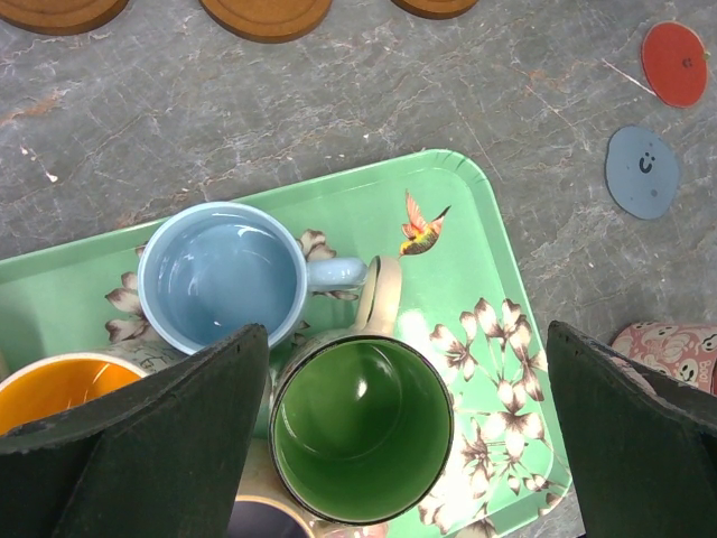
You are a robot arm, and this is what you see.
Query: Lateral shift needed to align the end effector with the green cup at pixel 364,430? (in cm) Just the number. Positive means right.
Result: -3.2
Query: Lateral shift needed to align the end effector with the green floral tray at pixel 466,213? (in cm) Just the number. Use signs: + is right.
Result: 5.0
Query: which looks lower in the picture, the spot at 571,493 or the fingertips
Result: the spot at 571,493
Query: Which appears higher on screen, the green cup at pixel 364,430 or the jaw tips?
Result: the jaw tips
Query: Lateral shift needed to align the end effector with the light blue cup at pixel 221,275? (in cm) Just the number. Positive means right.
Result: -13.4
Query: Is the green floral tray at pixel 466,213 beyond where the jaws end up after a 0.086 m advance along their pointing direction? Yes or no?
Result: yes
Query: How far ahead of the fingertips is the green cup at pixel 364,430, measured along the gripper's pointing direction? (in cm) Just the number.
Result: 5.6
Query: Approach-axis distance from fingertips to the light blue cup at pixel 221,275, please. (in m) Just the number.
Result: 0.139
